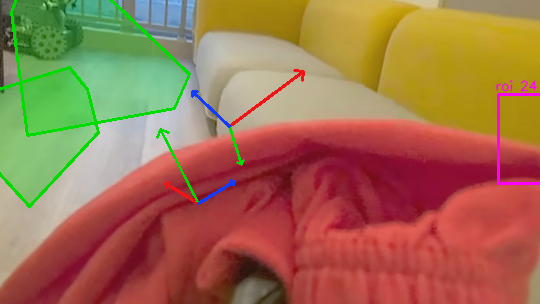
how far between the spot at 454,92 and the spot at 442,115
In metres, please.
0.08 m
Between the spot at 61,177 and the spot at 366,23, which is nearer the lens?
the spot at 61,177
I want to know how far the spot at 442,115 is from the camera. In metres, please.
1.35 m
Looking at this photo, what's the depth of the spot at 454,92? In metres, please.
1.32 m
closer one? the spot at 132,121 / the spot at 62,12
the spot at 132,121
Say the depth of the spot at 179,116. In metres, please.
2.27 m
